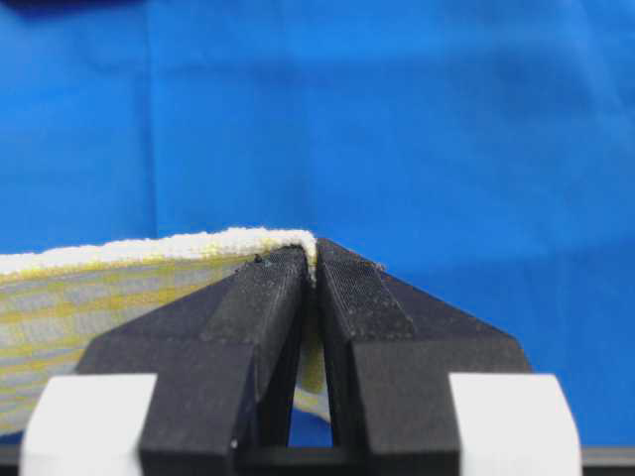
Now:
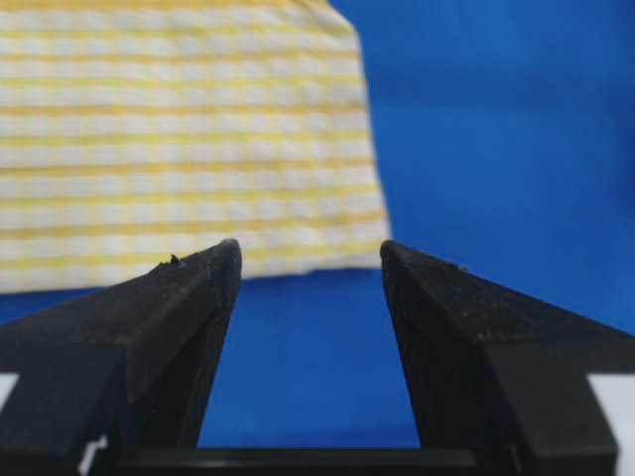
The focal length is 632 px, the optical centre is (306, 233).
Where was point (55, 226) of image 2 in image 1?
out of view
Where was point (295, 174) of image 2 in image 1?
out of view
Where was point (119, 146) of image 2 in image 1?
out of view
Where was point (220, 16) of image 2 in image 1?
out of view
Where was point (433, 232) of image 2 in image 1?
out of view
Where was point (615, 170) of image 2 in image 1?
out of view
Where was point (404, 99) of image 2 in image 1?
out of view
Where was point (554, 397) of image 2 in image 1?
on the gripper
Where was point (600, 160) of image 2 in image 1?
out of view
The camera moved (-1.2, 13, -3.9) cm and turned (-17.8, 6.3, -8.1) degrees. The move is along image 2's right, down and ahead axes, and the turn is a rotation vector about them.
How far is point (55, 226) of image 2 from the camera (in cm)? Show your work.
In image 1: out of view, so can't triangulate
Depth ≈ 26.1 cm
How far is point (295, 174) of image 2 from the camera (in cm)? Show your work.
In image 1: out of view, so can't triangulate
Depth ≈ 28.3 cm
